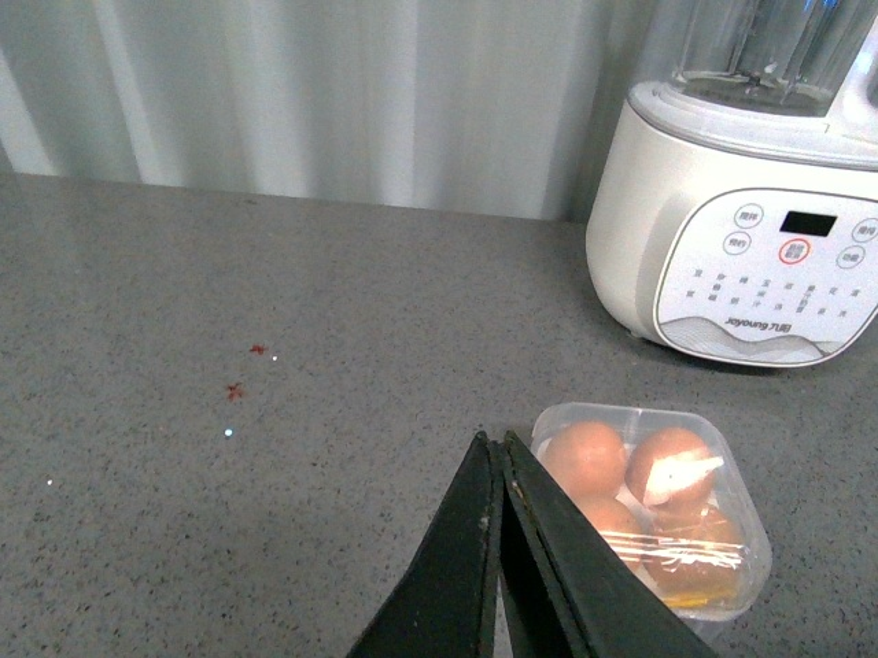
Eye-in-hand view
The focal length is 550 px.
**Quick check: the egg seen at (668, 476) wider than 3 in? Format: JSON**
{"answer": false}

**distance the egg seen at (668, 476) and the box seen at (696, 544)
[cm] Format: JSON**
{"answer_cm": 4}

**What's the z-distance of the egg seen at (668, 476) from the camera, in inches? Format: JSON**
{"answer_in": 10}

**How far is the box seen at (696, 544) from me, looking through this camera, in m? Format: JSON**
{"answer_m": 0.23}

